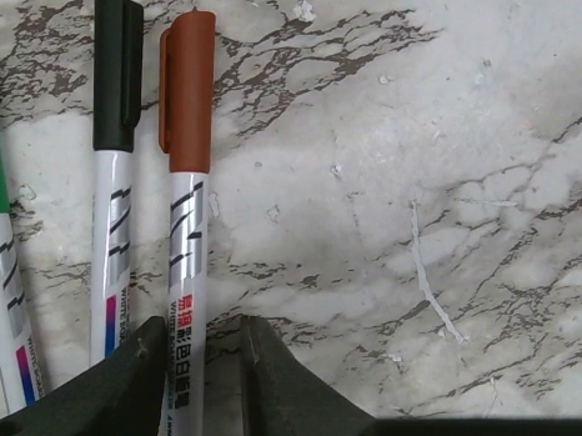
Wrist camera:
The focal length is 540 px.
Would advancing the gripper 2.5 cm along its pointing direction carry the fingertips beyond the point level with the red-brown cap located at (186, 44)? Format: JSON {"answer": false}
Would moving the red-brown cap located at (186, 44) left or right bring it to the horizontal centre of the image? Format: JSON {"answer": "right"}
